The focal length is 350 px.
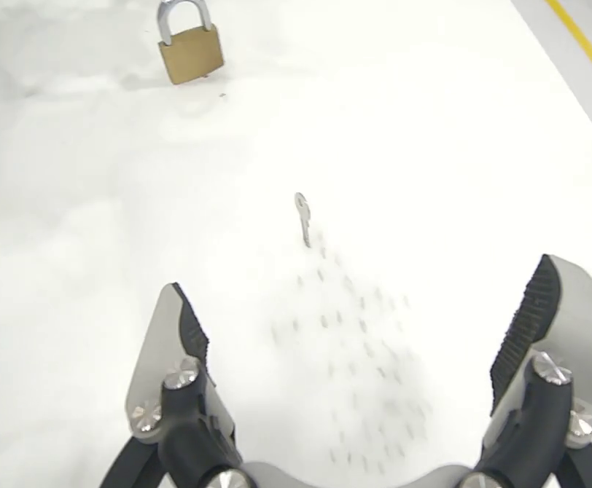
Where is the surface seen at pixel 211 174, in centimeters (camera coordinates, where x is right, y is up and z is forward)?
(-5.8, 5.0, 26.0)

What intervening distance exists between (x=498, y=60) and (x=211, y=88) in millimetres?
285

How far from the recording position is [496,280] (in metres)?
0.23

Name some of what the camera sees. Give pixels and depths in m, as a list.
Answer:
- key (305, 219): 0.243 m
- padlock (192, 49): 0.271 m

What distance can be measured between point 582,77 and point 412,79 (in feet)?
5.74

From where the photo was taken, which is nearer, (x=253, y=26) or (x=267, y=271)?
(x=267, y=271)

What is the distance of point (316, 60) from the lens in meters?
0.31

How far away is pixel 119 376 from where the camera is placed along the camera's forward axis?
0.665 ft

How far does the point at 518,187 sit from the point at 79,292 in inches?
13.03

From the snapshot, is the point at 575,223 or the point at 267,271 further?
the point at 575,223

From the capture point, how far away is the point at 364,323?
0.711 feet

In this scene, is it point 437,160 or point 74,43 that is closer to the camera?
point 437,160

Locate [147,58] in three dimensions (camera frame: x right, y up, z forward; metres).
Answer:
(-0.121, 0.154, 0.304)

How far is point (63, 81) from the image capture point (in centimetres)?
29.1

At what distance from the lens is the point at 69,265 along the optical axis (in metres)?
0.23

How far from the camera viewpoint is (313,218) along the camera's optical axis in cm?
24.7

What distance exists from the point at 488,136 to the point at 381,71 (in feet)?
0.37

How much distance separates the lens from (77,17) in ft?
1.05
